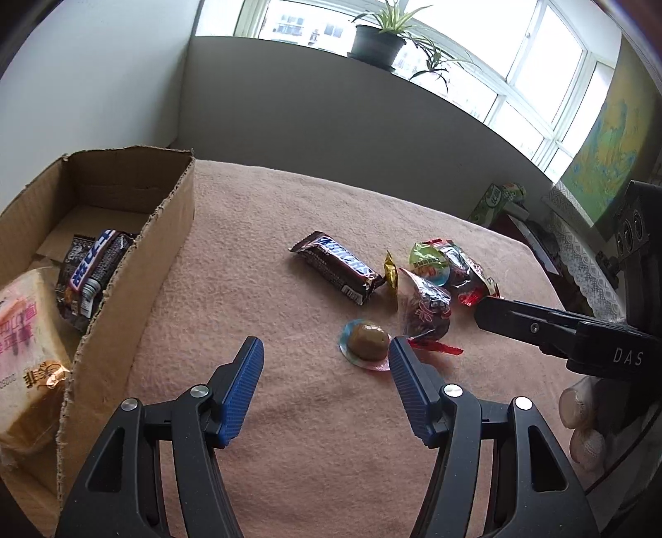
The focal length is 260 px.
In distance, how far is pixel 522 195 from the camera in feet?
2.37

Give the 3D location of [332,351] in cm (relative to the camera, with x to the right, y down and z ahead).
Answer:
(0.4, 4.9, 16.0)

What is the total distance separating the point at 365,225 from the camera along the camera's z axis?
27.0 centimetres

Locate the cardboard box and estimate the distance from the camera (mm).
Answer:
(137, 265), 97 mm

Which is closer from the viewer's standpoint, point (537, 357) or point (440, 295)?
point (440, 295)

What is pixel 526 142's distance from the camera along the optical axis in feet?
4.31

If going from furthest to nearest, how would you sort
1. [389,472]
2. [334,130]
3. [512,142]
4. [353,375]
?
[512,142] > [334,130] > [353,375] > [389,472]

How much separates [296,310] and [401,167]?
2.380 ft

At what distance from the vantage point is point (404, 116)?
0.61 meters

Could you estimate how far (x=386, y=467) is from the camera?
0.11 m

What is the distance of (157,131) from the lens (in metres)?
0.44

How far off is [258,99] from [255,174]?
0.44m

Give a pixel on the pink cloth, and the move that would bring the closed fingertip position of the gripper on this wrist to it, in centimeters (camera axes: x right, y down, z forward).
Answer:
(257, 232), offset (-5.9, -7.2, 8.1)

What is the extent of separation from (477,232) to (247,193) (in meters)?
0.36

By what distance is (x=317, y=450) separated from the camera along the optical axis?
0.372 feet

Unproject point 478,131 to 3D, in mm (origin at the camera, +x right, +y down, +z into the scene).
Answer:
(508, -480, 637)

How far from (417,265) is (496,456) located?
193 mm

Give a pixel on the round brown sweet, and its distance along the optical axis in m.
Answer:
[367,342], 0.157 m

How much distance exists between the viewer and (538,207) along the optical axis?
879 millimetres
